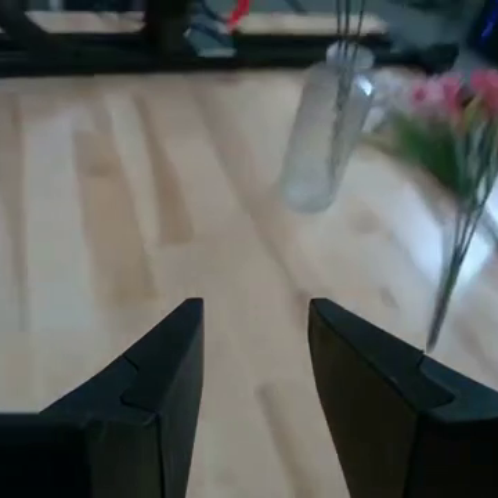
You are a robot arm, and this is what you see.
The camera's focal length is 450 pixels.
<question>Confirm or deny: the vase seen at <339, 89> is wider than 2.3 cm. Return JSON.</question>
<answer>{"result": true}</answer>
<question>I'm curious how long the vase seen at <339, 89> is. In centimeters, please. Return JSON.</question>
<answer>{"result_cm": 14}</answer>
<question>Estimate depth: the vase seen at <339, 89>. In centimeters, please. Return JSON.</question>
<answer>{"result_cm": 33}</answer>
